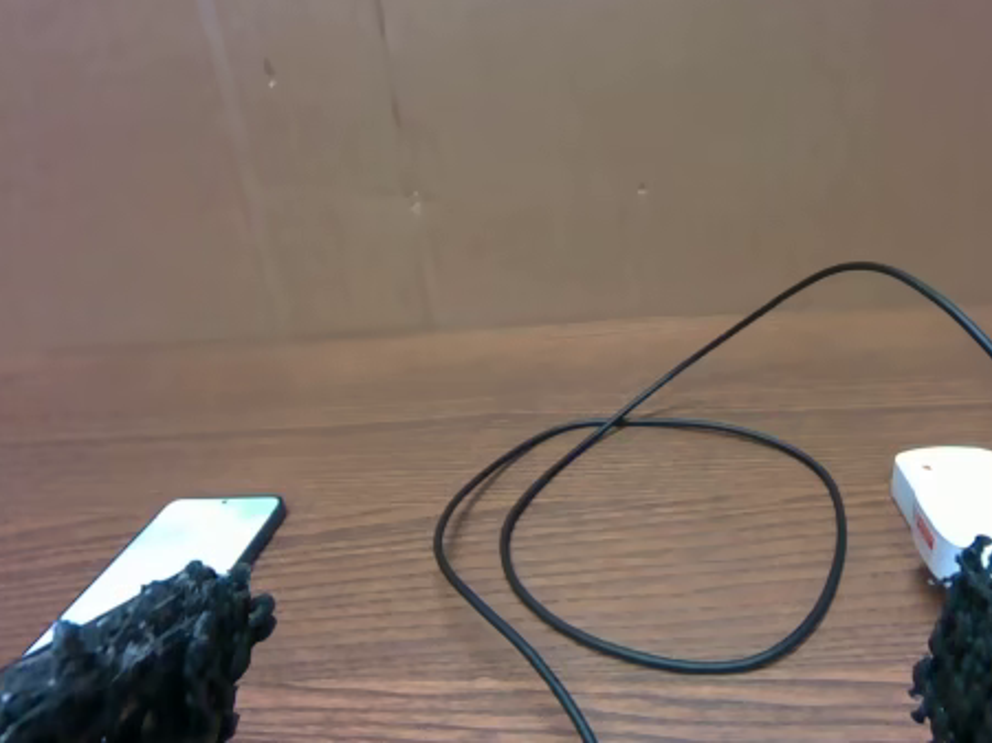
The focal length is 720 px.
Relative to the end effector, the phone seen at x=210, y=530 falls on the left.
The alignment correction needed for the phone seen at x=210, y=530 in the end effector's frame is 22.6 cm to the left and 19.7 cm down.
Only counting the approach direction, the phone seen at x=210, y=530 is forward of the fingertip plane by 25.5 cm.
